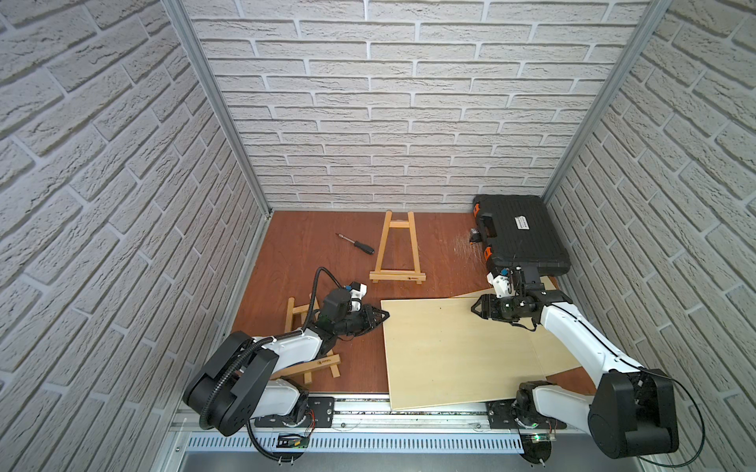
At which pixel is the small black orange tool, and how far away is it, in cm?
(475, 237), 113.1 cm
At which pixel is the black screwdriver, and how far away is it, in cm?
(366, 249), 109.0 cm
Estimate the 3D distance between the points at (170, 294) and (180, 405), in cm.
31.3
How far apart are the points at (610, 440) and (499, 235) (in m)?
0.725
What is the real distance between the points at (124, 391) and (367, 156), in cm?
92.4
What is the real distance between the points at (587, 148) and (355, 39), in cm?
83.0
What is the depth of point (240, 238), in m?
1.065
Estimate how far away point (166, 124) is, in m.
0.697
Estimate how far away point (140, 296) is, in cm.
63.1
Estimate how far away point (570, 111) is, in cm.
94.2
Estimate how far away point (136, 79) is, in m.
0.610
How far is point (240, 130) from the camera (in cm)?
98.2
